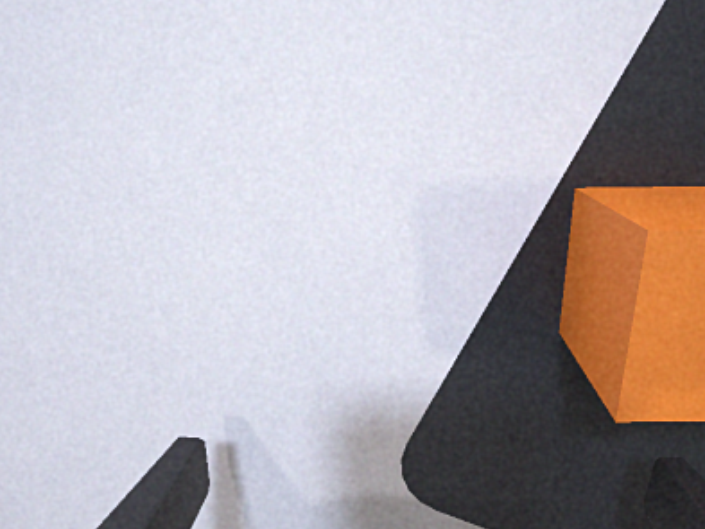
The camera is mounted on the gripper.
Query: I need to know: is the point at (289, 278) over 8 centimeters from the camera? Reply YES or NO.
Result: YES
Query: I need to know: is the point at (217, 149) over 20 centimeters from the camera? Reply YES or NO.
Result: NO
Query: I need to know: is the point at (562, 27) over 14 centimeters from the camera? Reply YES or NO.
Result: NO
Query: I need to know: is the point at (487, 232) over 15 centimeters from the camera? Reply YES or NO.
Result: NO
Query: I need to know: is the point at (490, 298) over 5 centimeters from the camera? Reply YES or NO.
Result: YES
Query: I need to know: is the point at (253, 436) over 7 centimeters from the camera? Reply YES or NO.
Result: YES
